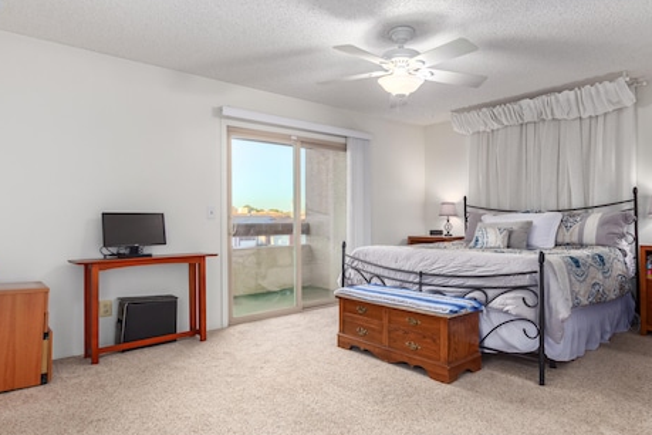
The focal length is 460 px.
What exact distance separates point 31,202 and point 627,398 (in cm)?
412

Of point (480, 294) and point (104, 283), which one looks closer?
point (480, 294)

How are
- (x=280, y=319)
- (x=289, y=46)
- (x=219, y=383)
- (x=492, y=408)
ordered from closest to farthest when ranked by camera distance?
(x=492, y=408)
(x=219, y=383)
(x=289, y=46)
(x=280, y=319)

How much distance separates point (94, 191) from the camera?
3.75 meters

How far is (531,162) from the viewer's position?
16.2 feet

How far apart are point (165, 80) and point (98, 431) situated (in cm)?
294

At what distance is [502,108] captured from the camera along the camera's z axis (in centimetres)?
508

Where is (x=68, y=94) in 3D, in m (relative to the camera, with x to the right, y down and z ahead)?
(-1.98, -0.95, 3.63)

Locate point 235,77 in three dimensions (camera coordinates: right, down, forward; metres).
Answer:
(-0.85, -1.32, 4.35)

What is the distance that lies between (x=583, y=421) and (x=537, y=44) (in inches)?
104

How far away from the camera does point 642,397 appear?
2533 mm

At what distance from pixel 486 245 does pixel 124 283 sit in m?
3.24

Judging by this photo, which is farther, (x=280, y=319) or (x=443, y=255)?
(x=280, y=319)

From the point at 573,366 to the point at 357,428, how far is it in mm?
1757

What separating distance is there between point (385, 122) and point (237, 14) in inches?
129

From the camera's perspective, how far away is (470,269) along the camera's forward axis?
3165mm

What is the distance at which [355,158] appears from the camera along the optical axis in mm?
5566

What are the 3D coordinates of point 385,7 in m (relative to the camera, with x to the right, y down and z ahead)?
(0.38, -1.32, 2.88)

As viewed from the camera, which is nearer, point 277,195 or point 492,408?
point 492,408

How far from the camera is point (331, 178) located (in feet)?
18.1

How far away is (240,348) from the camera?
146 inches

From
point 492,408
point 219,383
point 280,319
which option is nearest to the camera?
point 492,408

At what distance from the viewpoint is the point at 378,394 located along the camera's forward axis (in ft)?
8.75
